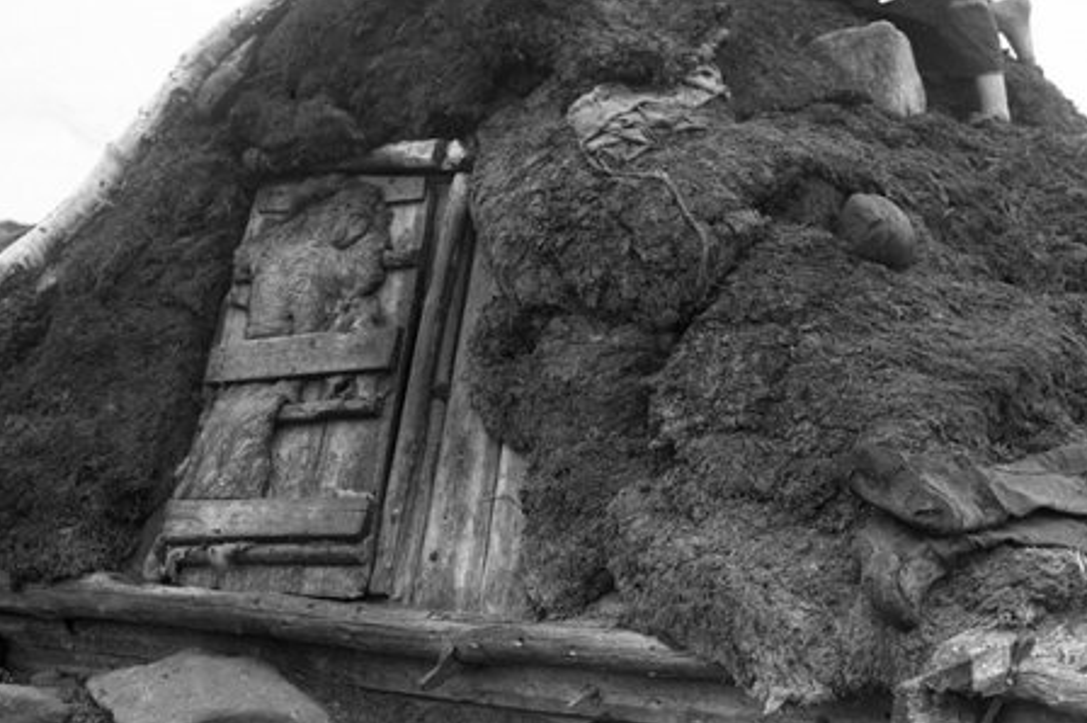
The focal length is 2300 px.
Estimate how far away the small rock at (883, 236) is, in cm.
785.2
